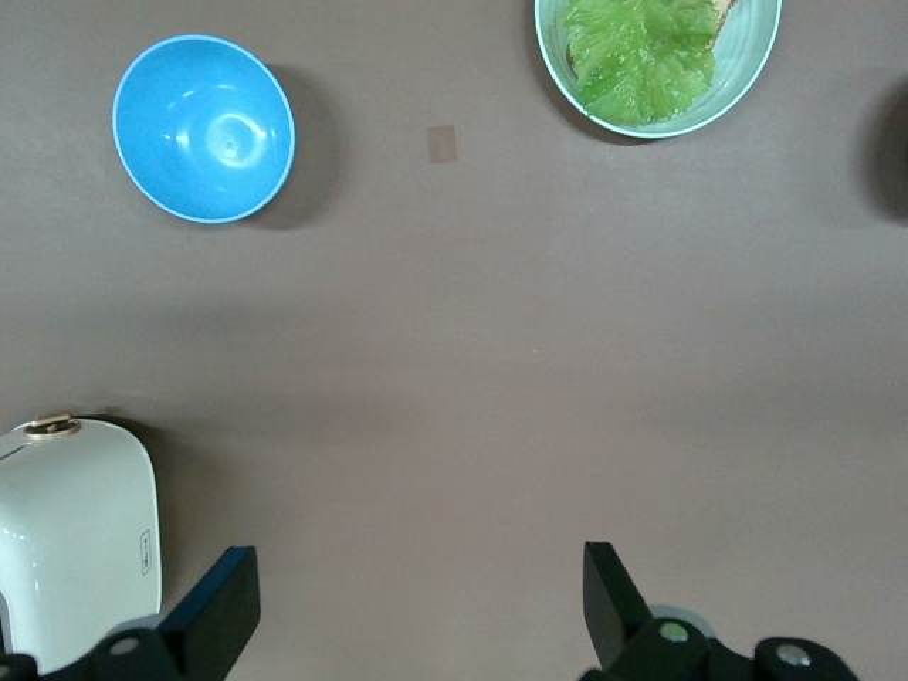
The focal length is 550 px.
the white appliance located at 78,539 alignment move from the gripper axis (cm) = left by 27.2, then down by 10.2
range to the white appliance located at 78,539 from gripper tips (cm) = 37.1
